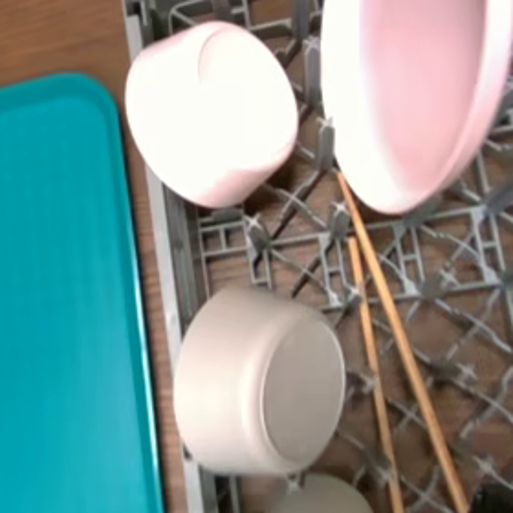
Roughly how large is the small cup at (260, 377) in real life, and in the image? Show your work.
True size ~ 10.1 cm
Endpoints: (260, 290), (260, 473)
Size in the image = 473 - 290 = 183 px
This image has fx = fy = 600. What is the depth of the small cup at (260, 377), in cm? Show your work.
Distance = focal length * true size / size in the image = 600 * 10.1 / 183 = 33.1 cm
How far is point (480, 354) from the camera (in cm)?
39.6
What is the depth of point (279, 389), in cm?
32.1
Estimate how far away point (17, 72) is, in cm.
51.5
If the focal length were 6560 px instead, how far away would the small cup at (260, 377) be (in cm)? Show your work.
Distance = focal length * true size / size in the image = 6560 * 10.1 / 183 = 362.1 cm
